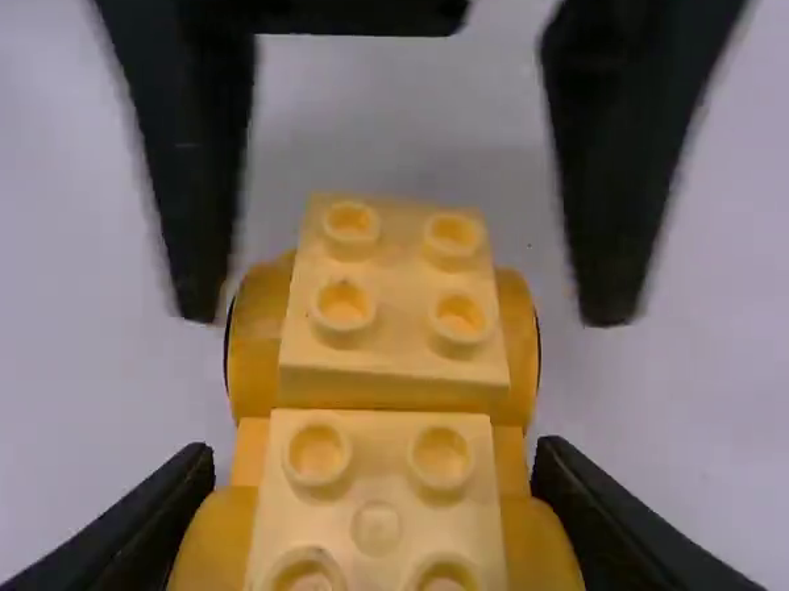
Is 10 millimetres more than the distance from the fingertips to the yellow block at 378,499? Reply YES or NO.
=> NO
